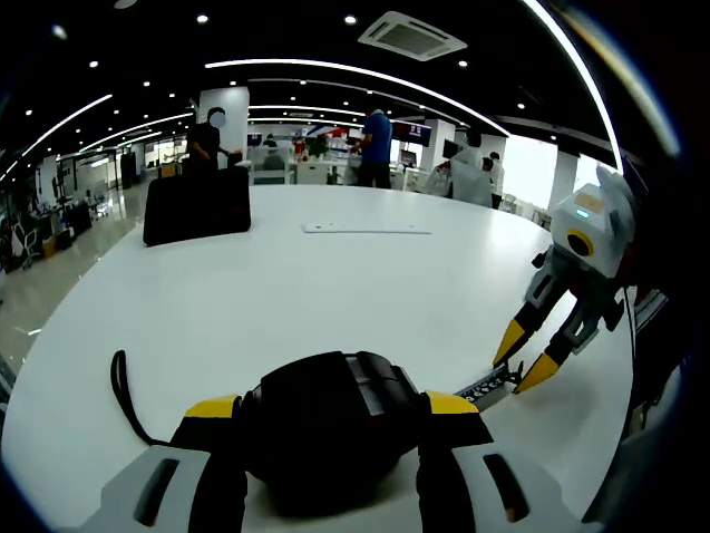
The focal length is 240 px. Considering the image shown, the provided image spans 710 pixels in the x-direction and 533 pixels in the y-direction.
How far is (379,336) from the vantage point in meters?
0.218

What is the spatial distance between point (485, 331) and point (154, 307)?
0.384 meters

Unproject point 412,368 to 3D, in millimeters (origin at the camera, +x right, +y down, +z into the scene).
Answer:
(50, 86, 185)

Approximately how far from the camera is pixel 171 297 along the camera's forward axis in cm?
21.8

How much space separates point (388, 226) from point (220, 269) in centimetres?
36.7

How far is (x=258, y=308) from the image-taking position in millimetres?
230

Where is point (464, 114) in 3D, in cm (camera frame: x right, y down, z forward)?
(257.5, -357.7, 428.1)

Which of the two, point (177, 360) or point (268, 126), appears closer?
point (177, 360)

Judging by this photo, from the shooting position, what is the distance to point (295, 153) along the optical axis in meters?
3.165

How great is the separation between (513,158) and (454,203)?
5117 mm

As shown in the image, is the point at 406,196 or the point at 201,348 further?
the point at 406,196

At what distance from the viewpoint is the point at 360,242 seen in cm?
42.3

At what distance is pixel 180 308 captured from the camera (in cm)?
20.7

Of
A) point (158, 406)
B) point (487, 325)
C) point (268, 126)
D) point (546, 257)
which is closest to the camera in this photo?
point (158, 406)

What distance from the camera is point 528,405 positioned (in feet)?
0.478

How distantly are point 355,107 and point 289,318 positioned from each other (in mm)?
6606

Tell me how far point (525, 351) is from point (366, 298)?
0.205m

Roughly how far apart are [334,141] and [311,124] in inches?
35.35

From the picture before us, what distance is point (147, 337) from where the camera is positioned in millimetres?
159

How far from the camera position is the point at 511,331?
184 mm

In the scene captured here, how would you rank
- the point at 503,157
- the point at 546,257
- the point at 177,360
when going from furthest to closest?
the point at 503,157, the point at 546,257, the point at 177,360

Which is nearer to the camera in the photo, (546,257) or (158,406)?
(158,406)

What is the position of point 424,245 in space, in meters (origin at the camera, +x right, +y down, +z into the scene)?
(0.137, -0.042, 0.458)
